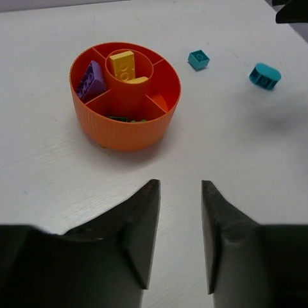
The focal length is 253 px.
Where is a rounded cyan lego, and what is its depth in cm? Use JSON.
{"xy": [264, 75], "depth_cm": 54.2}
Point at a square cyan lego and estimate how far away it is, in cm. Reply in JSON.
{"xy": [198, 60], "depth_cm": 52.4}
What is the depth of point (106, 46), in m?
0.369
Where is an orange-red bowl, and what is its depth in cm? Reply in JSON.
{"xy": [126, 131], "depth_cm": 33.0}
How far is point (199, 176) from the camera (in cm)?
41.7
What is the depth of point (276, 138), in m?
0.505
